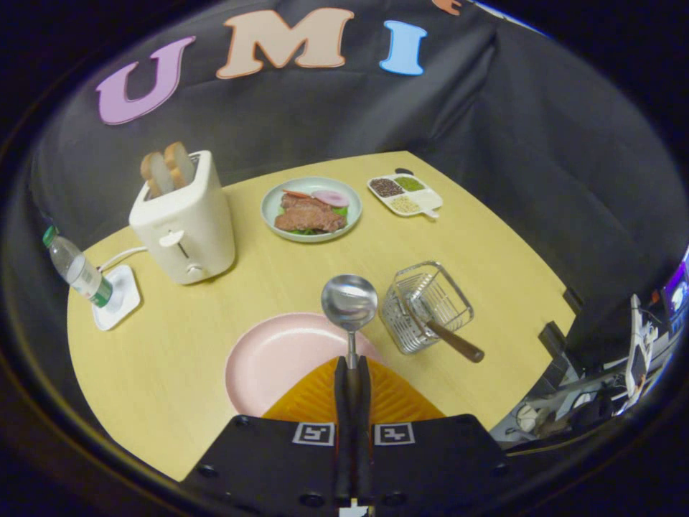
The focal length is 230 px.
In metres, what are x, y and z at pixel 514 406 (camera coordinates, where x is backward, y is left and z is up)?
(-0.224, -0.273, -0.272)

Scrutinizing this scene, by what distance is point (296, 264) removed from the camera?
0.391 m

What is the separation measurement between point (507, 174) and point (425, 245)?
0.692 m

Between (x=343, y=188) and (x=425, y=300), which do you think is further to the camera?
(x=343, y=188)

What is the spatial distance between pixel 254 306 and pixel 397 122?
2.541 feet

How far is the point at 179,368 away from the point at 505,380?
503 mm

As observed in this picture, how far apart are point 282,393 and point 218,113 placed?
0.701 m

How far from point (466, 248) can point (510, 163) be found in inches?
24.85

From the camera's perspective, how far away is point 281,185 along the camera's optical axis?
49.5 cm

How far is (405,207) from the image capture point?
50.4 cm

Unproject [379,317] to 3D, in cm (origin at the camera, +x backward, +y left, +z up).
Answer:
(-34.0, -5.2, -10.0)

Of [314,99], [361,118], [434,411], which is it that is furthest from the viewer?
[361,118]

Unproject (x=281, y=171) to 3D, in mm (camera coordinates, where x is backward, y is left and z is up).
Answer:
(-594, 175, 274)

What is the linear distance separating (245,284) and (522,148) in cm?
104.1

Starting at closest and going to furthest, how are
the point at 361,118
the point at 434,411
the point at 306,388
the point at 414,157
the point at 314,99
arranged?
the point at 434,411, the point at 306,388, the point at 314,99, the point at 361,118, the point at 414,157

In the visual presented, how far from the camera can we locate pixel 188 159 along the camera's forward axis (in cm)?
31.2

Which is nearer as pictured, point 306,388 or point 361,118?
point 306,388

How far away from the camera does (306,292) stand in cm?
35.7

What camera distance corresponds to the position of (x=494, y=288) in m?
0.389

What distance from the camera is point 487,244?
1.557 feet

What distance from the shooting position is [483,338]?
0.317 m

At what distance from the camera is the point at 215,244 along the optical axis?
12.21 inches

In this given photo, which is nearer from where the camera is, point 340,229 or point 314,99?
point 340,229
